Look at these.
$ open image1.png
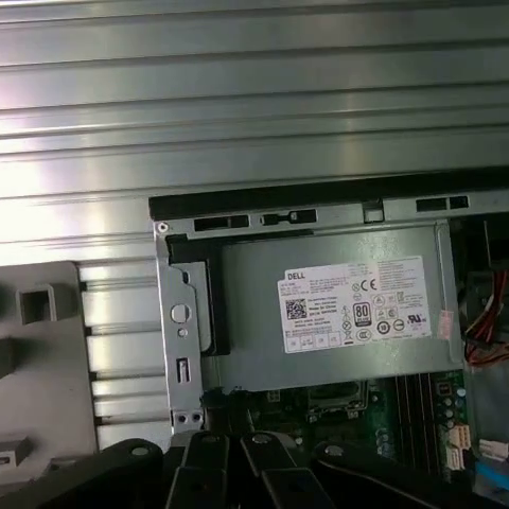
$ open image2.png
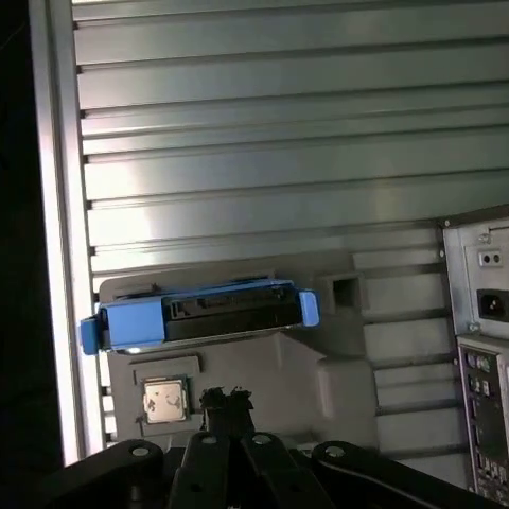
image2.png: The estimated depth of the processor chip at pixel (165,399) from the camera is 33 cm.
